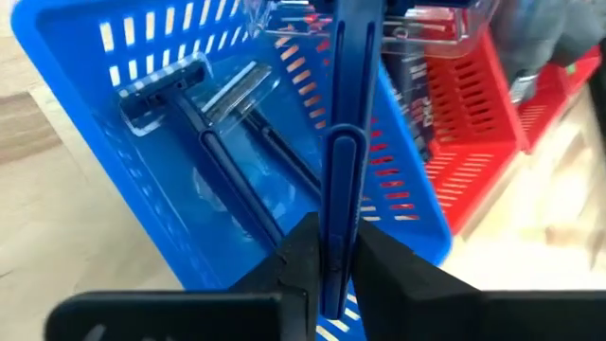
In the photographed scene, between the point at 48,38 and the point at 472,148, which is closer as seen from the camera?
the point at 48,38

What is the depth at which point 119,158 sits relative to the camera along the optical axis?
0.270 ft

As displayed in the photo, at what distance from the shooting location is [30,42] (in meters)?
0.072

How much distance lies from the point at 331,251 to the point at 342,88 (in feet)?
0.141

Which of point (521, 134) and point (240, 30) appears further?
point (521, 134)

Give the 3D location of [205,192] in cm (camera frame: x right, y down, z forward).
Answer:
(-4.8, 0.9, 14.8)

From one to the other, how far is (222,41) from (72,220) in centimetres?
10.1

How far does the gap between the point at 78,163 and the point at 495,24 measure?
252 millimetres

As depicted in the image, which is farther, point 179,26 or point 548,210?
point 548,210

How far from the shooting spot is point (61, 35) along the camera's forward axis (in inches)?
3.30

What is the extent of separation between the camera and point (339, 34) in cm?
5.9

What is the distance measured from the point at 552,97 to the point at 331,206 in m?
0.311

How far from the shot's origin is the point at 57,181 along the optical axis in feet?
0.390

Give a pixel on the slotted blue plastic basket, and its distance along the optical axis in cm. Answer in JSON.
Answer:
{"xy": [132, 183], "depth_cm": 8.4}

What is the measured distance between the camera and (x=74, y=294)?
119mm

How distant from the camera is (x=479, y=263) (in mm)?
279

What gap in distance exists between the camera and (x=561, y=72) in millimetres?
272

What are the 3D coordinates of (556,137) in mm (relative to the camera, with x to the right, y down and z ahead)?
(338, -48, 408)
